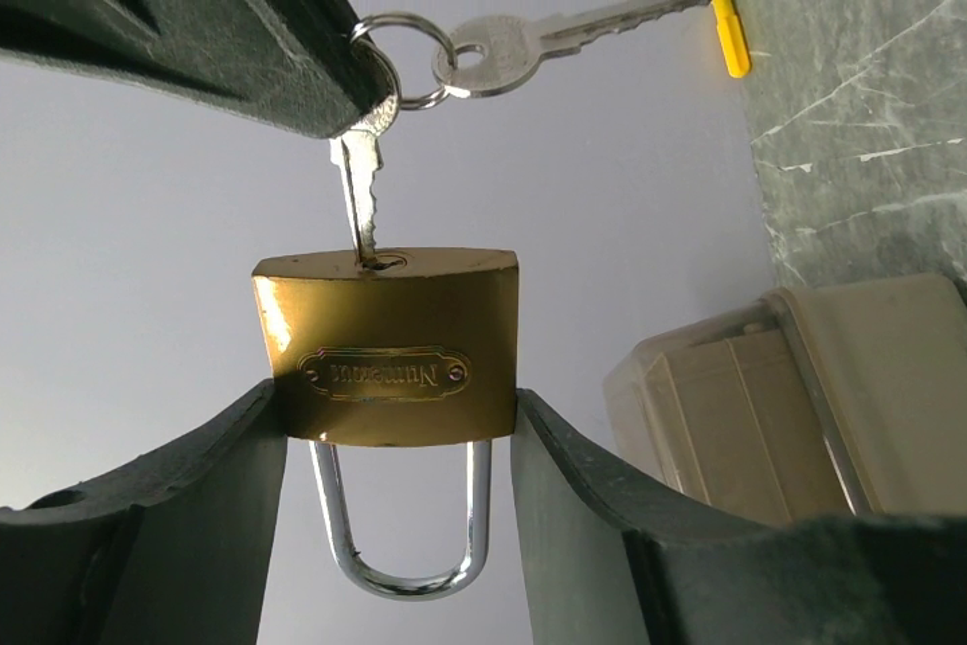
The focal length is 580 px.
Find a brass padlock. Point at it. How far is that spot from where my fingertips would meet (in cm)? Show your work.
Where the fingertips would meet: at (405, 394), depth ≈ 14.9 cm
Brass padlock: at (394, 335), depth ≈ 12.2 cm
Forward = object depth − fingertip depth = 12.2 − 14.9 = -2.7 cm
Right of the fingertips ≈ -0.1 cm
Down from the fingertips ≈ -1.6 cm
Total distance = √(forward² + right² + down²) = √((-2.7)² + (-0.1)² + (-1.6)²) = 3.1 cm
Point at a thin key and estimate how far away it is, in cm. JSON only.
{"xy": [516, 43], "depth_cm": 9.4}
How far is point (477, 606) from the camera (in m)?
0.703
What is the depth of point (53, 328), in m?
0.629
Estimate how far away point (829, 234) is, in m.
0.503
